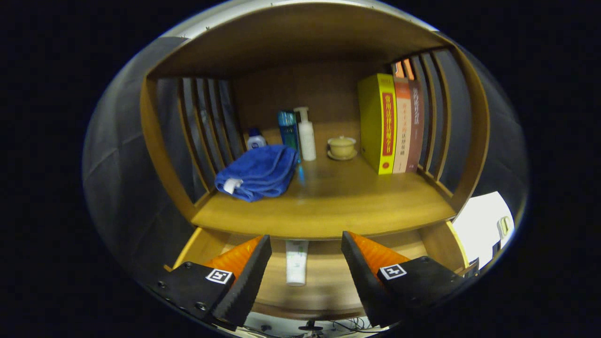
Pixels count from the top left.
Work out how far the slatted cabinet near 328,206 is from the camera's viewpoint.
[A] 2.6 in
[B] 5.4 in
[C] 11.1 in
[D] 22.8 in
C

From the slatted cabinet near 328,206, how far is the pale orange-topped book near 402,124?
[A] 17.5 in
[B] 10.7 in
B

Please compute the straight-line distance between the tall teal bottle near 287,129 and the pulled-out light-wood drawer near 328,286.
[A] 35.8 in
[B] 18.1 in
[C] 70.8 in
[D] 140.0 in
B

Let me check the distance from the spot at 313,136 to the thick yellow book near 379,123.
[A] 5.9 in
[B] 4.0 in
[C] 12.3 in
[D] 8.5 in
D

